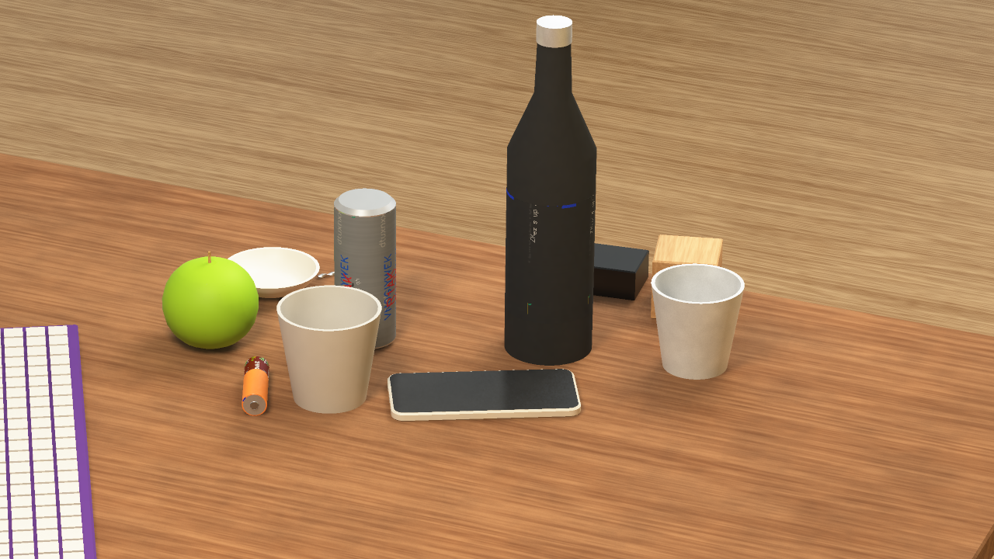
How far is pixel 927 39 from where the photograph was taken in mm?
5967

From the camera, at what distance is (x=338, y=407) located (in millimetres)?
3247

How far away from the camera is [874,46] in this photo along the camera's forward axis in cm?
593.8

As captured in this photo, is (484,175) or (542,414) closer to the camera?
(542,414)

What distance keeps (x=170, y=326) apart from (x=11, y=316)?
0.163 m

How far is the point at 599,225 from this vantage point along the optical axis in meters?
5.331

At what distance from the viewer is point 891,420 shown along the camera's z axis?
10.663 ft

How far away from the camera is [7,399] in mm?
3228

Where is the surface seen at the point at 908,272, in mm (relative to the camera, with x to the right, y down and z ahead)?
(550, -10, 5208)

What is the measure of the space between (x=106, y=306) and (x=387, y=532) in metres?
0.480

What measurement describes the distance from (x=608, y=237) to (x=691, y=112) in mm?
460

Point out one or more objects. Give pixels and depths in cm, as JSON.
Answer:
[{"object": "cup", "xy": [329, 345], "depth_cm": 321.0}, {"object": "phone", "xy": [483, 395], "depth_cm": 326.4}]

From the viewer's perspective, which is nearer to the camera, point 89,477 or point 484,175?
point 89,477

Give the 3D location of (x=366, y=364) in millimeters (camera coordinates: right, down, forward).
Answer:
(-108, 71, 3243)

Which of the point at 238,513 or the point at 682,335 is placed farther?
the point at 682,335

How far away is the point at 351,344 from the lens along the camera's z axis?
126.57 inches

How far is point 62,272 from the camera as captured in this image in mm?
3492

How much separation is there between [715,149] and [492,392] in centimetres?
234.2
